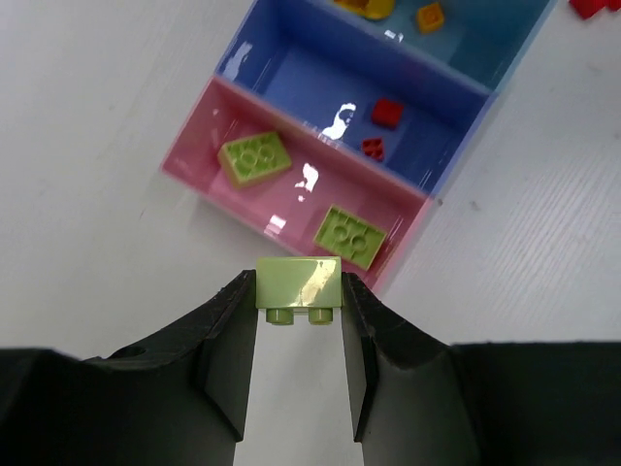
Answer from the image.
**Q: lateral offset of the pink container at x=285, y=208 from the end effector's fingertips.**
1.7 centimetres to the left, more or less.

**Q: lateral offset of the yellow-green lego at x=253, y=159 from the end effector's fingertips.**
4.0 centimetres to the left, more or less.

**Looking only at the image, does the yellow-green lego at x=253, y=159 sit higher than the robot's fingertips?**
Yes.

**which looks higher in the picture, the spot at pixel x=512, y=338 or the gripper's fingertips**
The gripper's fingertips are higher in the picture.

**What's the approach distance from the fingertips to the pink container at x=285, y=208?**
Estimated 13.7 centimetres.

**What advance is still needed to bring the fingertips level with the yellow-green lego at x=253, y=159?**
About 15.3 centimetres along the axis.

